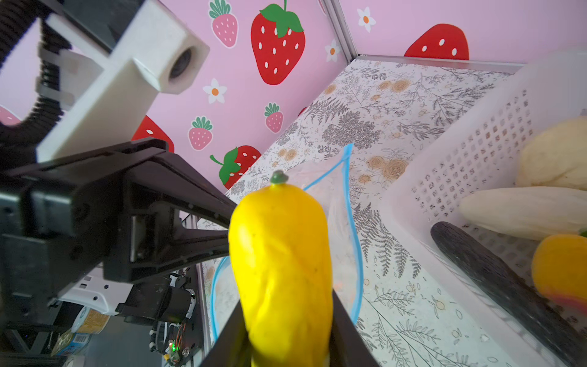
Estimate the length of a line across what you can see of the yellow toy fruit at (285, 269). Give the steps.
Physical size ≈ 3.3 cm
Opposite edges: (234, 275), (331, 265)
Apparent size = √((331 − 234)² + (275 − 265)²) = 98 px
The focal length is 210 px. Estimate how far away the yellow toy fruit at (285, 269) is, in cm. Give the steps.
Depth = focal length × physical size / apparent size = 210 × 3.3 / 98 = 7.1 cm
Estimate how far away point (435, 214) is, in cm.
26.7
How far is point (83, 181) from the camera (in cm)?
8.5
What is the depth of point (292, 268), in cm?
6.5
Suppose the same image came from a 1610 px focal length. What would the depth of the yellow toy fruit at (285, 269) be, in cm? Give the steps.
Depth = focal length × physical size / apparent size = 1610 × 3.3 / 98 = 54.2 cm
